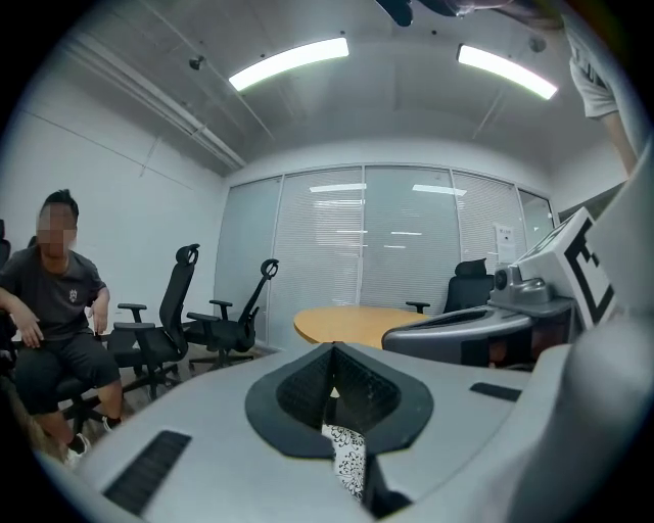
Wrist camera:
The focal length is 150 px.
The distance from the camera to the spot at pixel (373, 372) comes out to 0.06 metres.
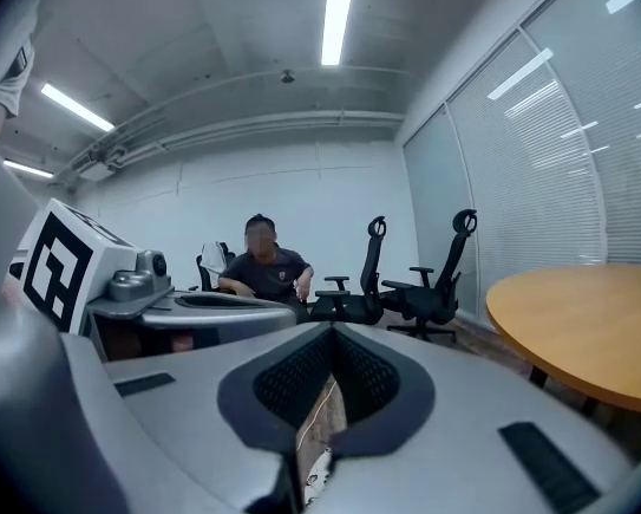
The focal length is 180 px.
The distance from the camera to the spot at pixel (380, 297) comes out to 1.45 metres.
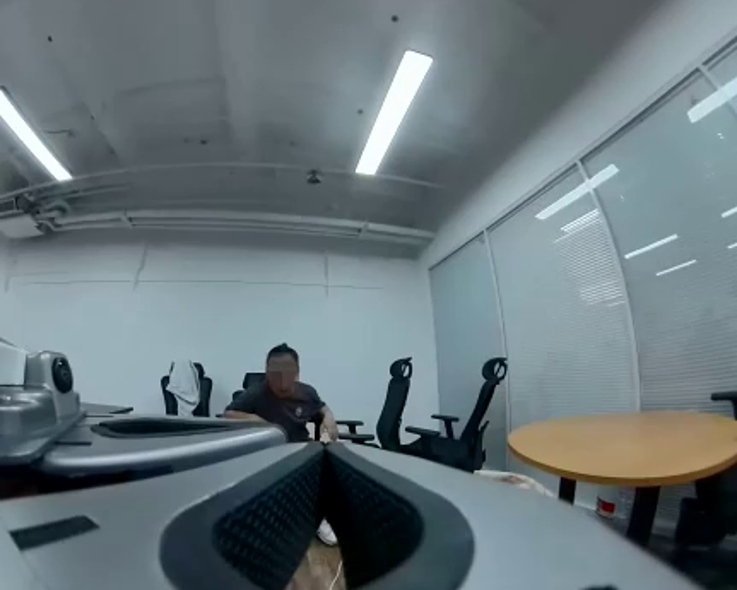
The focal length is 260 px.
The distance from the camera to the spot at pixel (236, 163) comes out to 2.15 metres.
